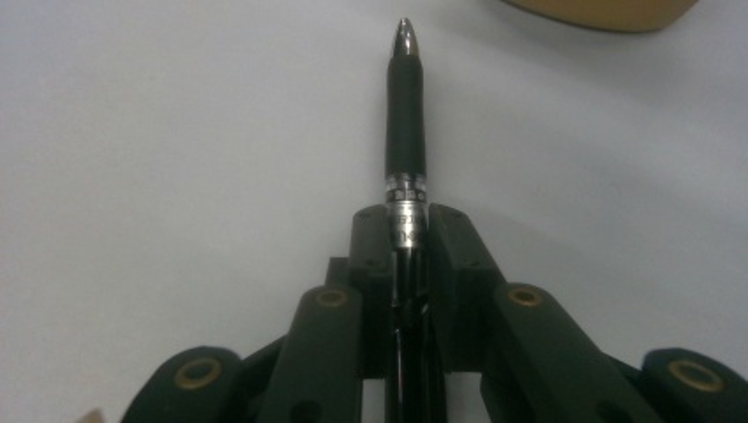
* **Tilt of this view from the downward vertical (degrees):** 18
